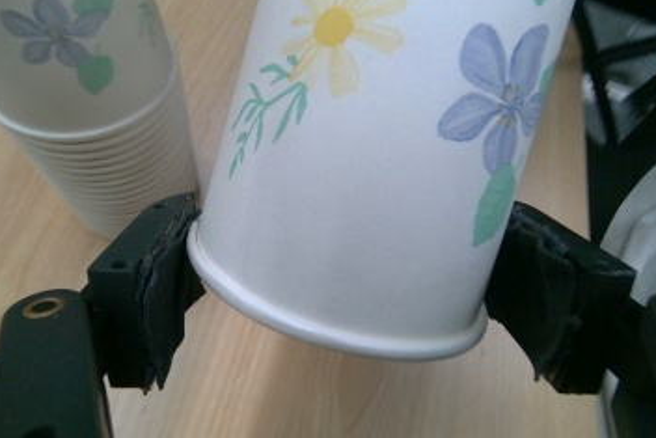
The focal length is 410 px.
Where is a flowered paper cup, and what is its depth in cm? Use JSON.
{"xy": [394, 82], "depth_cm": 5.8}
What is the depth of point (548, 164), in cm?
27.9
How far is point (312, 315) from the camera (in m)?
0.066
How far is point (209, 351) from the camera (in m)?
0.202
